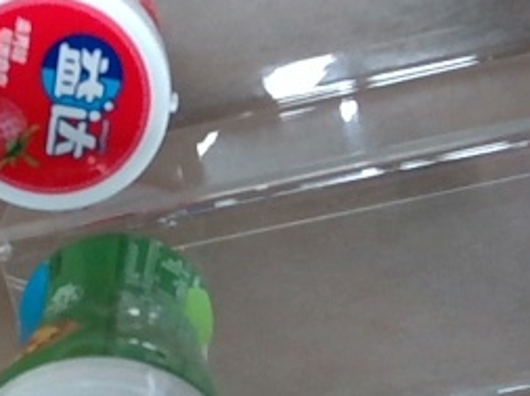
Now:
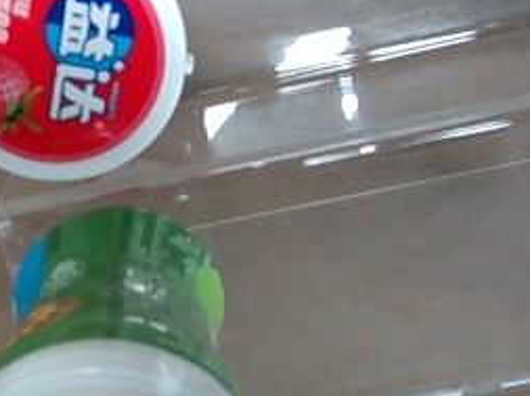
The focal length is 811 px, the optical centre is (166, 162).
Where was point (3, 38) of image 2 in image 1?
[2, 82]
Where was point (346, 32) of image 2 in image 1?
[325, 64]
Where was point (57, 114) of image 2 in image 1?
[52, 150]
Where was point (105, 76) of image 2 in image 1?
[96, 115]
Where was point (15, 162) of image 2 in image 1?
[14, 193]
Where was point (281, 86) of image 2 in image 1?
[265, 115]
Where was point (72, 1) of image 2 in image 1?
[65, 48]
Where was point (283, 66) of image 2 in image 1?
[266, 96]
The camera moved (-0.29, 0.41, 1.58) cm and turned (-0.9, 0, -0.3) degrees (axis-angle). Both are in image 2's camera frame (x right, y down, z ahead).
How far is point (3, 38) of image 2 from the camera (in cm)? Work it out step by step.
In image 1: (2, 82)
Lens distortion: small
Corrected for the turn = (2, 82) rotated by (0.9, 0, 0.3) degrees = (2, 68)
Shift in y = 68 - 38 = 30 px
Pixels from centre = 68 - 162 = -94 px
Depth = (focal length · move down - pixels from centre · move ahead) / shift = (811 · 0.41 - (-94) · 1.58) / 30 = (332.51 - (-148.52)) / 30 = 481.03 / 30 = 16.0 cm
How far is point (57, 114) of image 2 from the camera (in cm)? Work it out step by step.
In image 1: (52, 150)
Lens distortion: small
Corrected for the turn = (52, 150) rotated by (0.9, 0, 0.3) degrees = (52, 137)
Shift in y = 137 - 114 = 23 px
Pixels from centre = 137 - 162 = -25 px
Depth = (focal length · move down - pixels from centre · move ahead) / shift = (811 · 0.41 - (-25) · 1.58) / 23 = (332.51 - (-39.5)) / 23 = 372.01 / 23 = 16.2 cm
